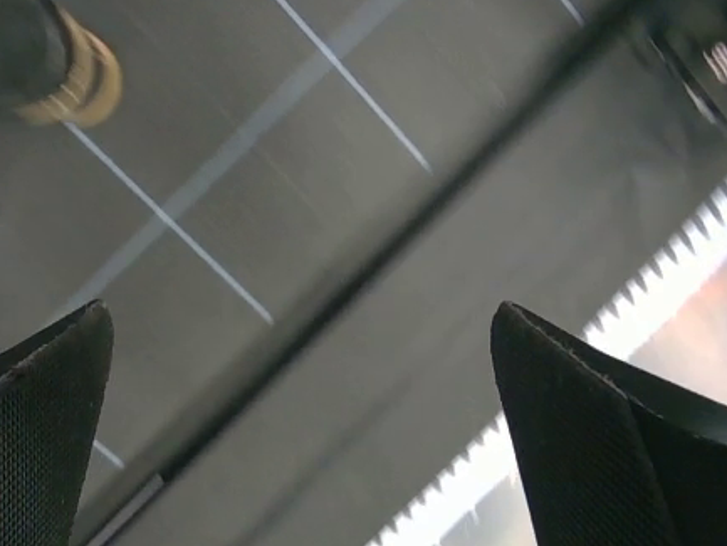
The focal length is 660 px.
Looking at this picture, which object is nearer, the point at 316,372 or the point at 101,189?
the point at 101,189

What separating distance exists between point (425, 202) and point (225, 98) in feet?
0.359

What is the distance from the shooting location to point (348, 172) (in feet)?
1.043

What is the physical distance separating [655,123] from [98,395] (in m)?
0.313

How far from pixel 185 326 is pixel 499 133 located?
0.182 meters

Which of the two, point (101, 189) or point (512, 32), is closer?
point (101, 189)

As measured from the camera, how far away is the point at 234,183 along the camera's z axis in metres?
0.307

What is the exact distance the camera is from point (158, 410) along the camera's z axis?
322mm

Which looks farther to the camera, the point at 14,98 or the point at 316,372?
the point at 316,372

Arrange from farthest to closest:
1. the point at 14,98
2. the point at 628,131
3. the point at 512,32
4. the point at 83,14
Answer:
the point at 628,131, the point at 512,32, the point at 83,14, the point at 14,98

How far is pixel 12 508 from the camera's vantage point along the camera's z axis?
0.088 meters

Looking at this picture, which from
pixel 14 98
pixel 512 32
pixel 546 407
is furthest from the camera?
pixel 512 32

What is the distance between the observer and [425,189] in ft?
1.078

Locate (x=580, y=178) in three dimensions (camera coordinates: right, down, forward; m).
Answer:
(0.110, -0.048, 0.341)

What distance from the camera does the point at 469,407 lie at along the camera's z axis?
0.354 metres

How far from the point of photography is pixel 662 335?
37.1 centimetres

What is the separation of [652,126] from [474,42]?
0.341ft

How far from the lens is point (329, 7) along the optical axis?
11.80 inches

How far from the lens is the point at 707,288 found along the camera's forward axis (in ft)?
1.216

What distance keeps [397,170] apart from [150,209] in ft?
0.392

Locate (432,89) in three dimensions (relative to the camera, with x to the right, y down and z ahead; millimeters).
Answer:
(33, -89, 318)

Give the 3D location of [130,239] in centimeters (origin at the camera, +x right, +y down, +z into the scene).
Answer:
(-11.0, -1.6, 30.2)

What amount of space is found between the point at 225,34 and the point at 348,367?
0.561ft
